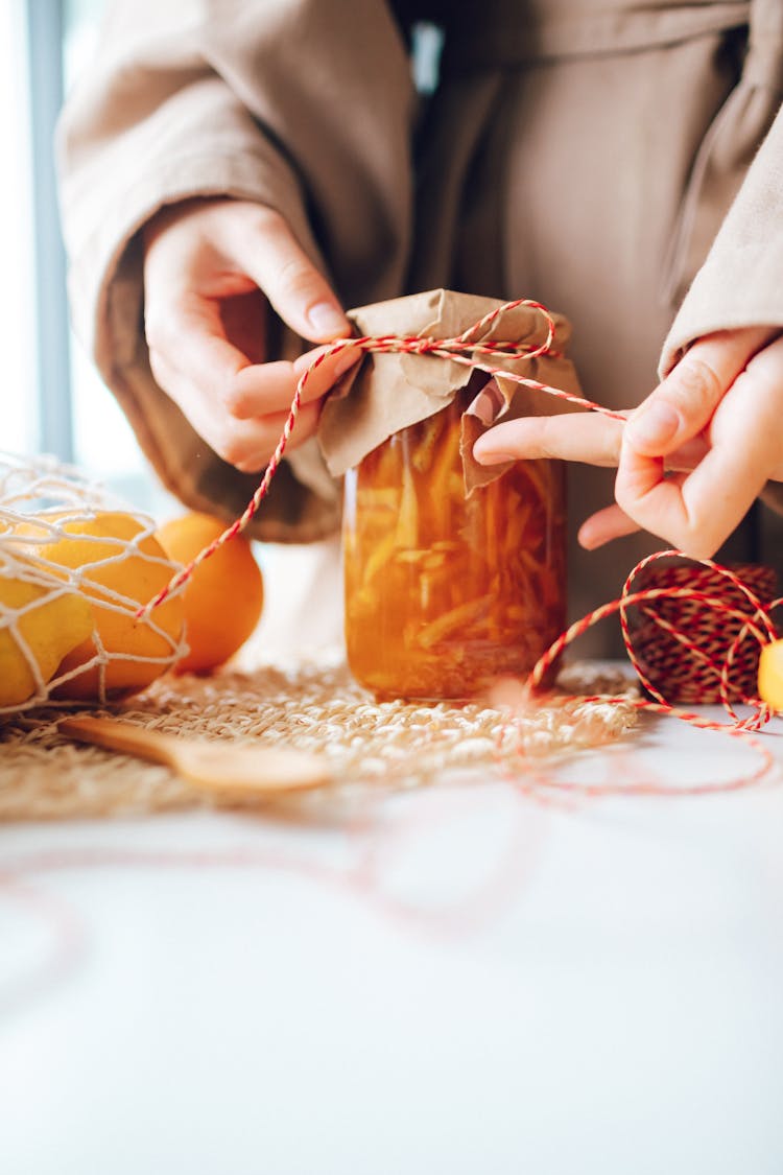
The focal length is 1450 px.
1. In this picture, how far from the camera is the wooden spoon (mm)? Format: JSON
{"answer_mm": 404}
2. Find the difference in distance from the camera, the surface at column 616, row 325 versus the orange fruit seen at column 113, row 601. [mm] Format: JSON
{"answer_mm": 143}
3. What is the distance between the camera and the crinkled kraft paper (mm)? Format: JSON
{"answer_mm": 502}
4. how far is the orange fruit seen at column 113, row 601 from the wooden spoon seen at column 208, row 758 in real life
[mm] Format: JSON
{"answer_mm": 118}
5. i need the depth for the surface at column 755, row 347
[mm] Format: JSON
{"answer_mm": 472}
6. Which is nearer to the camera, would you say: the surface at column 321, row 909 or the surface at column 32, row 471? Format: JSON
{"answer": "surface at column 321, row 909"}
